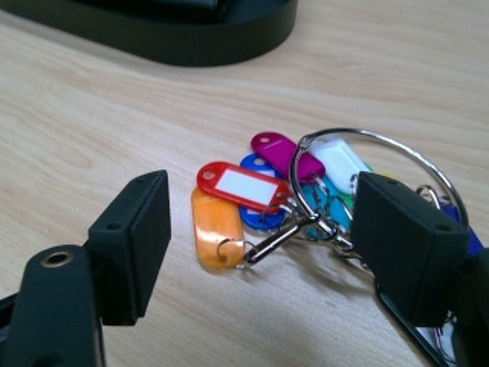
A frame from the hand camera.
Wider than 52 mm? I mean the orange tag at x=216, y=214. No
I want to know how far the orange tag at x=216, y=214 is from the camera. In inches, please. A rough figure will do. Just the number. 6
